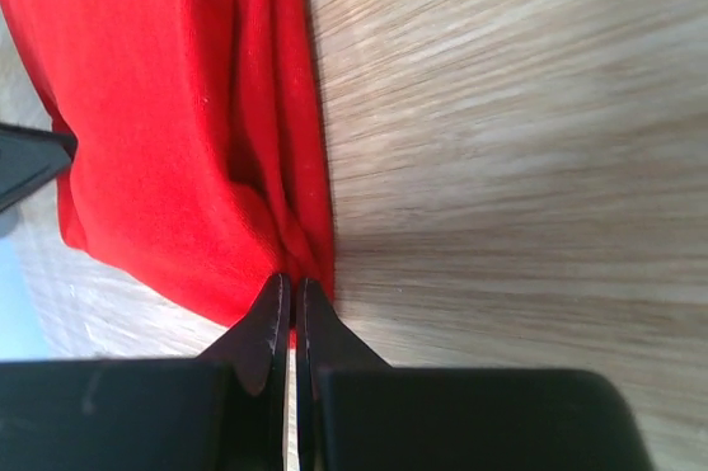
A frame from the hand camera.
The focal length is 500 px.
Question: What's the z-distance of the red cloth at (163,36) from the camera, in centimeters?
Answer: about 17.3cm

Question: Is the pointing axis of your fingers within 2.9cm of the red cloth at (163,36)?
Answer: no

